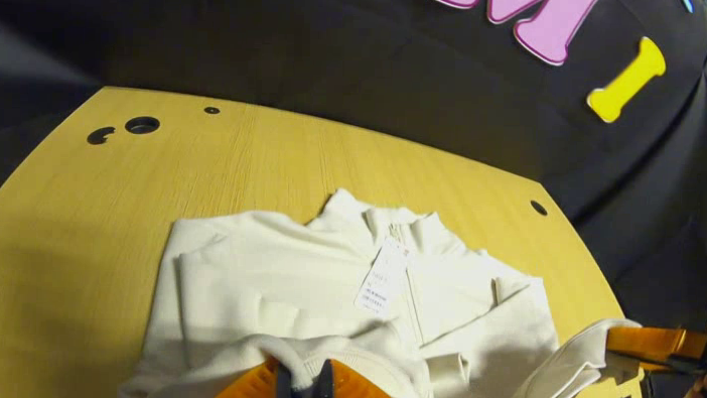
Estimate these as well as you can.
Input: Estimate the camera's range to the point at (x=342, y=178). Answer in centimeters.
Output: Approximately 49.0 cm.
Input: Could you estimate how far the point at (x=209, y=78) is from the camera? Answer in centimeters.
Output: It's about 48.2 cm away.
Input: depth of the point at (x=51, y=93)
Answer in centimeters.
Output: Depth: 36.8 cm.
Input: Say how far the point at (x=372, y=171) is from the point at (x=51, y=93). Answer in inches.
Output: approx 24.7 in
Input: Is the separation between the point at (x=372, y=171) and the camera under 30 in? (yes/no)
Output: yes
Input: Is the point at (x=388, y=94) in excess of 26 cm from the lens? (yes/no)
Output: yes
